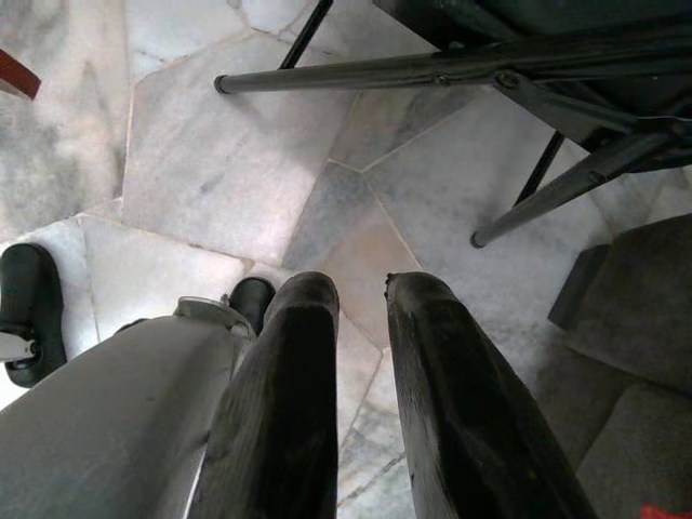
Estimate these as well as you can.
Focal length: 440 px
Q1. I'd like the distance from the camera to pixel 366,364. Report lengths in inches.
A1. about 26.3 inches

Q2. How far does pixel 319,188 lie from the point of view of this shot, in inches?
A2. about 25.6 inches

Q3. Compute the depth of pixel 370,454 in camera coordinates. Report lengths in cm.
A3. about 67.2 centimeters

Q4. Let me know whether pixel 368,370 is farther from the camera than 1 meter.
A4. no

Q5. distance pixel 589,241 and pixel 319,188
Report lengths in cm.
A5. about 45.1 centimeters

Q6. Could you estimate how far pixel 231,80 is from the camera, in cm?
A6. about 56.0 centimeters

